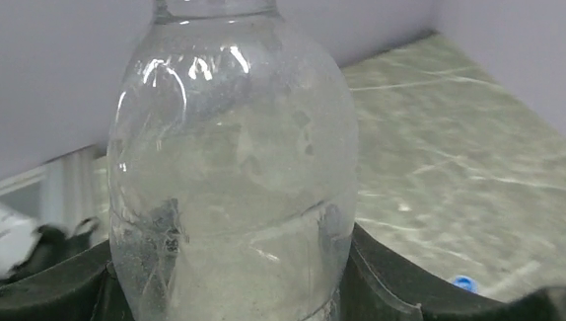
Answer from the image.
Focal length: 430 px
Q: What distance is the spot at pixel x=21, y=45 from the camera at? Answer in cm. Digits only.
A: 61.1
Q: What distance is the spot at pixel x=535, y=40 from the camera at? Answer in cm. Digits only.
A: 65.0
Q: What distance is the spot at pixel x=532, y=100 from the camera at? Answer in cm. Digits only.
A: 69.1
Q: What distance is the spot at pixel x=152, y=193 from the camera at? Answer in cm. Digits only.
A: 8.3
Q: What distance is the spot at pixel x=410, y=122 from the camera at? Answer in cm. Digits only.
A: 71.5
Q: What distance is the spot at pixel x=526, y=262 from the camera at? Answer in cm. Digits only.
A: 54.0
